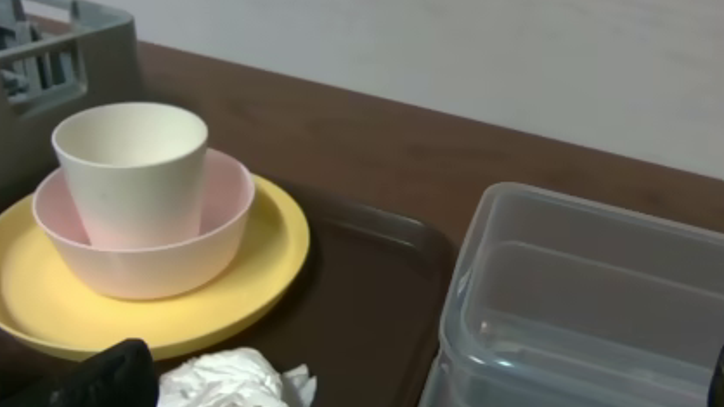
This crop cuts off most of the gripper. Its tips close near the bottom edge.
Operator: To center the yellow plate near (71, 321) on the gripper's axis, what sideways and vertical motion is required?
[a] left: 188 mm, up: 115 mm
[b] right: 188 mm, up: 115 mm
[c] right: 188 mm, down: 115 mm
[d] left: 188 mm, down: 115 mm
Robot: d
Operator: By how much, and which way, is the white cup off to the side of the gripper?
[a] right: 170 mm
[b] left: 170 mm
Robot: b
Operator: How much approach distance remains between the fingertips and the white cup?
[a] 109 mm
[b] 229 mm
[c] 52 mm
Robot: b
